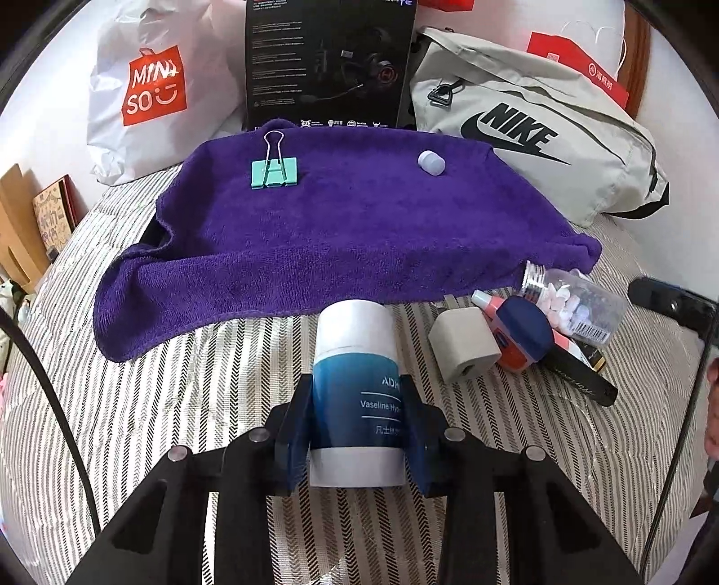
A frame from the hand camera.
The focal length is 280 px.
How much further from the lens than the lotion tube at [355, 383] is the spot at pixel [123, 358]?
[a] 0.5 cm [b] 1.1 cm [c] 2.3 cm
[c] 2.3 cm
Looking at this photo, what's the depth of the grey cube at [463, 344]?
[a] 11.9 cm [b] 2.0 cm [c] 3.6 cm [d] 6.5 cm
[a] 11.9 cm
What's the z-distance of the striped bedspread at [180, 405] from the camera?
[a] 11.3 cm [b] 17.2 cm
[a] 11.3 cm
How far would I have to move to get from the lotion tube at [355, 383] to the spot at pixel [191, 195] in a straight line?
[a] 10.7 cm [b] 20.4 cm
[b] 20.4 cm
In terms of distance from the camera, does the spot at pixel [371, 118] exceed the purple towel at [337, 225]?
[a] Yes [b] No
[a] Yes
